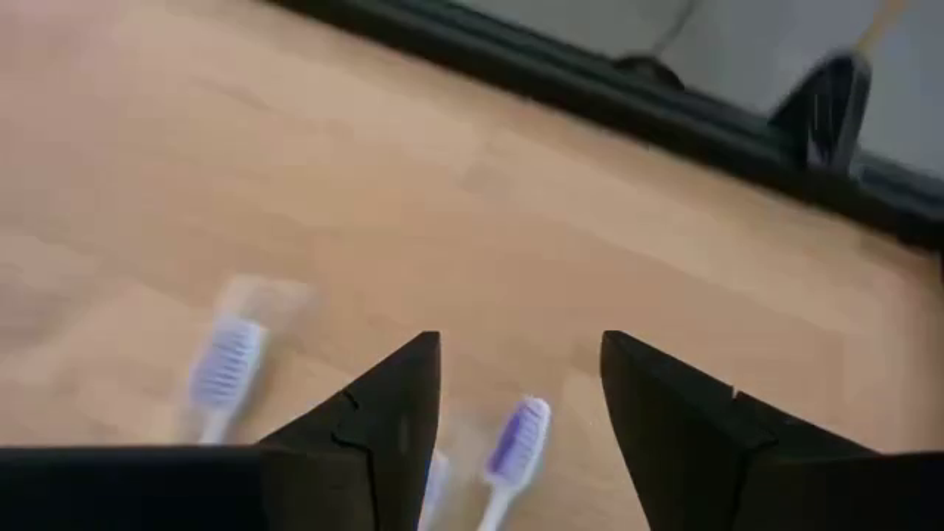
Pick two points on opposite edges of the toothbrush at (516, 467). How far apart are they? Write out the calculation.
Physical size ≈ 1.6 cm
Edge pixels: (492, 455), (533, 476)
Size in the image = √((533 - 492)² + (476 - 455)²) = 46 px
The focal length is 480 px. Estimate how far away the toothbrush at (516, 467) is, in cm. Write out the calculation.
Distance from the camera = focal length × physical size / size in the image = 480 × 1.6 / 46 = 16.7 cm
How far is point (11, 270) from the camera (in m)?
0.174
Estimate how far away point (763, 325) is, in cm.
20.4
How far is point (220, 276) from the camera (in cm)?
18.3
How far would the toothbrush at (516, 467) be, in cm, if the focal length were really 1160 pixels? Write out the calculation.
Distance from the camera = focal length × physical size / size in the image = 1160 × 1.6 / 46 = 40.3 cm
